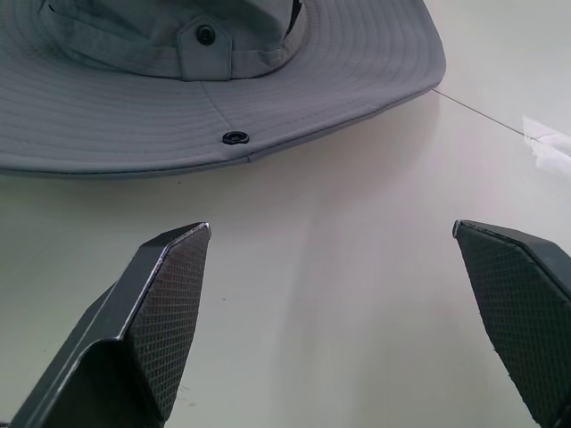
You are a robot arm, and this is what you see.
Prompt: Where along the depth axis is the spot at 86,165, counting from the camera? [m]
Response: 0.112

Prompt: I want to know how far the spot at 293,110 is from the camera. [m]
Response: 0.148

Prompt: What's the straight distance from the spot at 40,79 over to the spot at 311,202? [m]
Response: 0.129

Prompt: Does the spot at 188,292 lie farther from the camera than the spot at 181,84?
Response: No

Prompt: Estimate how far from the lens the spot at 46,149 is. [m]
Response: 0.119

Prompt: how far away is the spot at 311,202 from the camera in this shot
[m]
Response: 0.173

